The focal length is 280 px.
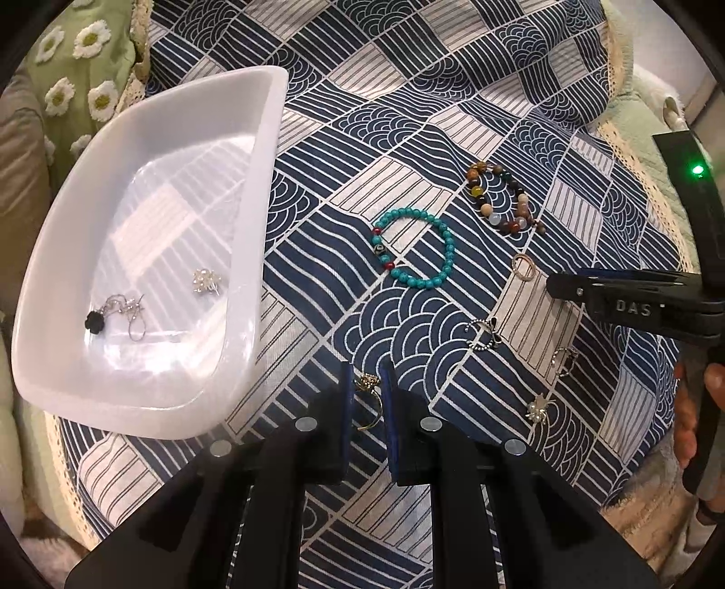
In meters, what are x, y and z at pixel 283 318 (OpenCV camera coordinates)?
(-0.048, 0.011, 0.164)

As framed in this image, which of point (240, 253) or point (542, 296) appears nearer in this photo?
point (240, 253)

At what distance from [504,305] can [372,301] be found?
92 mm

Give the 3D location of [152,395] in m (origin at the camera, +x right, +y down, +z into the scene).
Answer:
(-0.139, 0.062, 0.138)

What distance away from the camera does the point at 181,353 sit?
15.1 cm

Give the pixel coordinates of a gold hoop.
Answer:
(524, 267)

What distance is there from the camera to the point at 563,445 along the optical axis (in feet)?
0.470

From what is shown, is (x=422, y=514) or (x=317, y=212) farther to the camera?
(x=317, y=212)

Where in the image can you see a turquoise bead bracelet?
(447, 240)

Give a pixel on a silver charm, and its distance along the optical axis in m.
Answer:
(537,408), 0.146 m

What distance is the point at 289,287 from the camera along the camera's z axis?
0.563ft

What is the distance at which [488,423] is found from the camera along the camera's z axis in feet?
0.488

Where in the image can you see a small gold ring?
(366,399)

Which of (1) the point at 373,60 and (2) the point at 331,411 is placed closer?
(2) the point at 331,411

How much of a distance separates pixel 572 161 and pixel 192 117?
437 mm

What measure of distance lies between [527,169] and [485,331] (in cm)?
20.0

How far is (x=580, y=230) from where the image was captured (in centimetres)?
21.3

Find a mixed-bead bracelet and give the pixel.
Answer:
[503,200]

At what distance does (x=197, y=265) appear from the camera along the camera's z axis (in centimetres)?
17.3

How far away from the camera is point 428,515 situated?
0.128 meters

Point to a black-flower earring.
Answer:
[94, 322]

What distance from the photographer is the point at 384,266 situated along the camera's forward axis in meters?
0.180

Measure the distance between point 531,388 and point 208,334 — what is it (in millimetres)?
215
